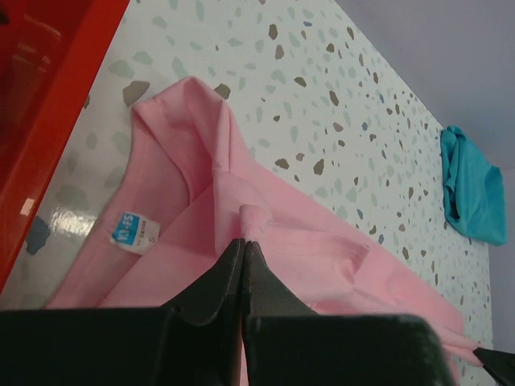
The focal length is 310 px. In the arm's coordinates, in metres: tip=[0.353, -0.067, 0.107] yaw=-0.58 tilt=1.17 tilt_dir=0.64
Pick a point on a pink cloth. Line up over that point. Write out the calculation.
Pink cloth: at (194, 180)
Spot straight below the gripper: (169, 250)
Error right in the image ≈ 0.018 m
Error up in the image ≈ 0.053 m
Image right, in the arm's axes = (cos(yaw), sin(yaw)) = (cos(-0.58), sin(-0.58)) = (0.836, -0.548)
Image up, in the arm's axes = (-sin(yaw), cos(yaw)) = (0.548, 0.836)
Move = error right × image right + error up × image up = 0.018 × (0.836, -0.548) + 0.053 × (0.548, 0.836) = (0.044, 0.034) m
Goal = tip + move = (0.353, -0.067) + (0.044, 0.034) = (0.397, -0.033) m
Distance to move = √(0.044² + 0.034²) = 0.056 m
Lined up before the move (within 0.02 m)? 0.056 ≥ 0.02, so no
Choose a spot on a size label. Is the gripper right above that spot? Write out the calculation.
Size label: at (137, 232)
Spot straight below the gripper: (169, 250)
Error right in the image ≈ -0.018 m
Error up in the image ≈ 0.012 m
Image right, in the arm's axes = (cos(yaw), sin(yaw)) = (cos(-0.58), sin(-0.58)) = (0.836, -0.548)
Image up, in the arm's axes = (-sin(yaw), cos(yaw)) = (0.548, 0.836)
Move = error right × image right + error up × image up = -0.018 × (0.836, -0.548) + 0.012 × (0.548, 0.836) = (-0.008, 0.020) m
Goal = tip + move = (0.353, -0.067) + (-0.008, 0.020) = (0.345, -0.047) m
Distance to move = √((-0.008)² + 0.020²) = 0.022 m
Lined up (within 0.02 m)? 0.022 ≥ 0.02, so no
